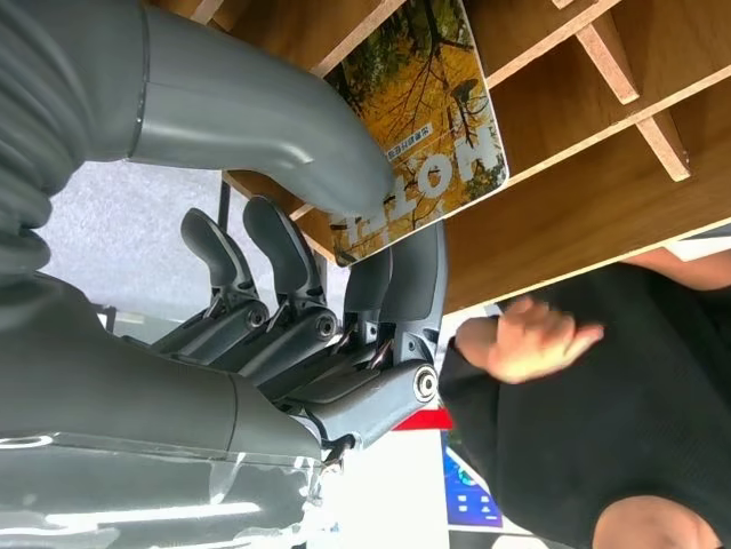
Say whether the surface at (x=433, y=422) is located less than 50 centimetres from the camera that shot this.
No

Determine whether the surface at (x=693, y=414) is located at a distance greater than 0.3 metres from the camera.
Yes

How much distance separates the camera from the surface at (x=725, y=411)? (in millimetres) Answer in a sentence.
The z-distance from the camera to the surface at (x=725, y=411) is 572 millimetres.

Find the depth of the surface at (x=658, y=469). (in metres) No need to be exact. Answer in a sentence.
The camera is separated from the surface at (x=658, y=469) by 0.59 metres.

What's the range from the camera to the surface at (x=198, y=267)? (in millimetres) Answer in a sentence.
The distance between the lens and the surface at (x=198, y=267) is 2527 millimetres.

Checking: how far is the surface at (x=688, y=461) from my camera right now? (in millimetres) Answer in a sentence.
The surface at (x=688, y=461) lies at roughly 572 millimetres from the camera.

